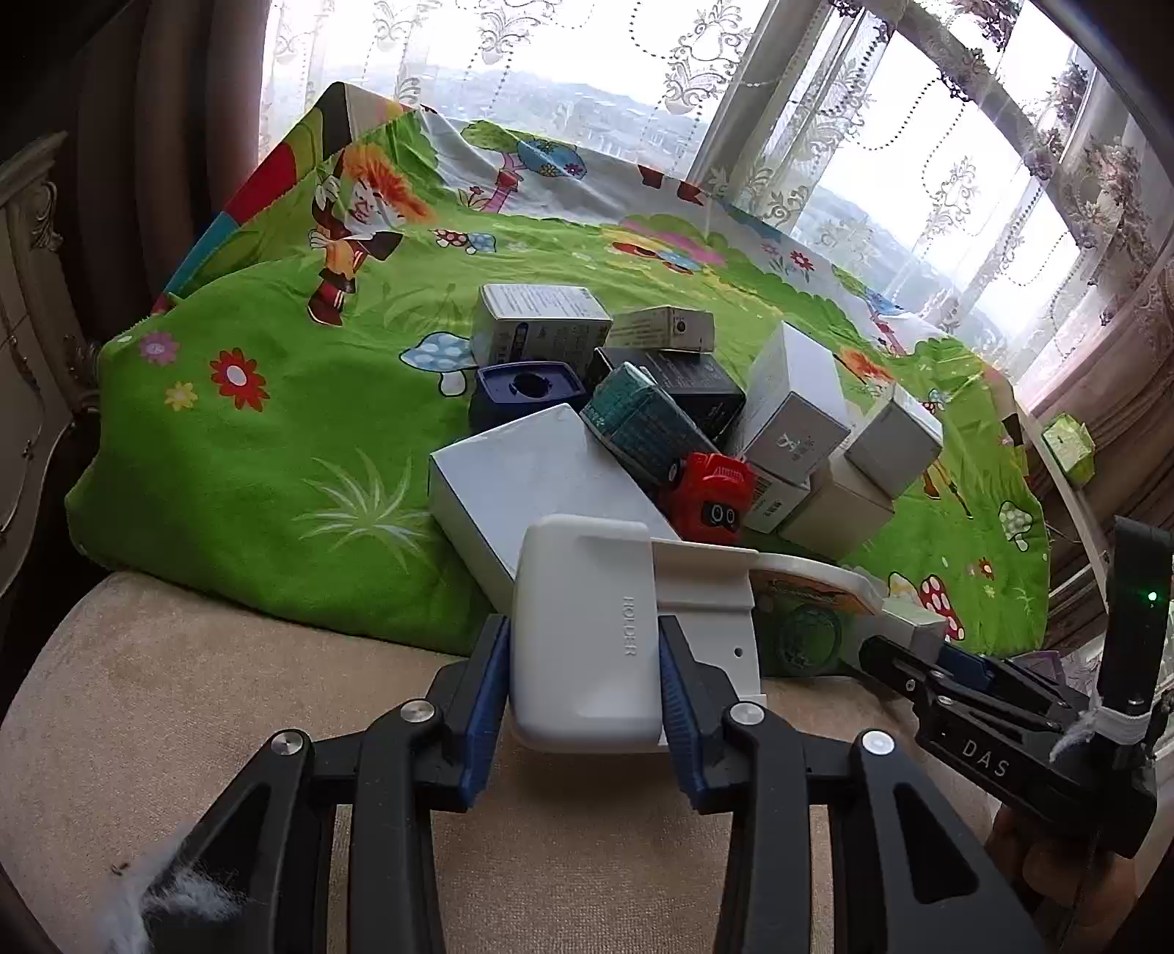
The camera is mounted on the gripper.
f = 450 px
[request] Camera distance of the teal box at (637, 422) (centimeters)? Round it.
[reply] ~17cm
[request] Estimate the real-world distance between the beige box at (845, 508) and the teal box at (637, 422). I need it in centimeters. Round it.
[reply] ~13cm
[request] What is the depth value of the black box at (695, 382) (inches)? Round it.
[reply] ~9in
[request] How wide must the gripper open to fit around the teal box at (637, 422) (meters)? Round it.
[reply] ~0.03m
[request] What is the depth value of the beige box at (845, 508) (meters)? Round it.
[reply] ~0.21m
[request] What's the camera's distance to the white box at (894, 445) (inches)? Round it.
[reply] ~8in
